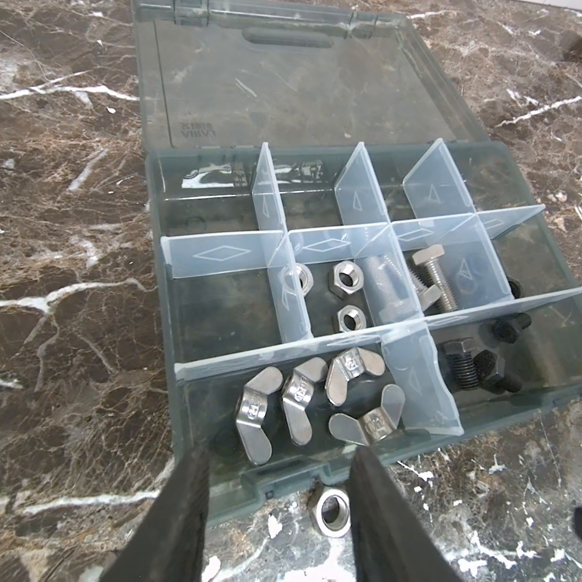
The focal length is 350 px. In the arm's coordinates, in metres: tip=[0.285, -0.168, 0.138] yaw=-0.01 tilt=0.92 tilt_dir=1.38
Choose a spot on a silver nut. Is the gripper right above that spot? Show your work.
Silver nut: at (345, 276)
Going straight down, the gripper lands at: (226, 457)
Error right in the picture ≈ 0.086 m
Error up in the picture ≈ 0.119 m
Picture right, in the arm's axes = (cos(yaw), sin(yaw)) = (cos(-0.01), sin(-0.01)) = (1.000, -0.010)
Picture up, in the arm's axes = (-sin(yaw), cos(yaw)) = (0.010, 1.000)
Move = error right · picture right + error up · picture up = 0.086 · (1.000, -0.010) + 0.119 · (0.010, 1.000) = (0.087, 0.118) m
Target = tip + move = (0.285, -0.168) + (0.087, 0.118) = (0.372, -0.050) m
Distance to move = √(0.087² + 0.118²) = 0.147 m
Lined up (within 0.02 m)? 0.147 ≥ 0.02, so no
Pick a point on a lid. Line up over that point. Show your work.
Lid: at (253, 72)
Going straight down, the gripper lands at: (226, 457)
Error right in the picture ≈ 0.007 m
Error up in the picture ≈ 0.310 m
Picture right, in the arm's axes = (cos(yaw), sin(yaw)) = (cos(-0.01), sin(-0.01)) = (1.000, -0.010)
Picture up, in the arm's axes = (-sin(yaw), cos(yaw)) = (0.010, 1.000)
Move = error right · picture right + error up · picture up = 0.007 · (1.000, -0.010) + 0.310 · (0.010, 1.000) = (0.010, 0.310) m
Target = tip + move = (0.285, -0.168) + (0.010, 0.310) = (0.295, 0.142) m
Distance to move = √(0.010² + 0.310²) = 0.310 m
Lined up already (within 0.02 m)? 0.310 ≥ 0.02, so no
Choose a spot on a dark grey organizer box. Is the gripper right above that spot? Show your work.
Dark grey organizer box: at (304, 78)
Going straight down, the gripper lands at: (226, 457)
Error right in the picture ≈ 0.059 m
Error up in the picture ≈ 0.316 m
Picture right, in the arm's axes = (cos(yaw), sin(yaw)) = (cos(-0.01), sin(-0.01)) = (1.000, -0.010)
Picture up, in the arm's axes = (-sin(yaw), cos(yaw)) = (0.010, 1.000)
Move = error right · picture right + error up · picture up = 0.059 · (1.000, -0.010) + 0.316 · (0.010, 1.000) = (0.062, 0.315) m
Target = tip + move = (0.285, -0.168) + (0.062, 0.315) = (0.347, 0.147) m
Distance to move = √(0.062² + 0.315²) = 0.321 m
Lined up (within 0.02 m)? 0.321 ≥ 0.02, so no
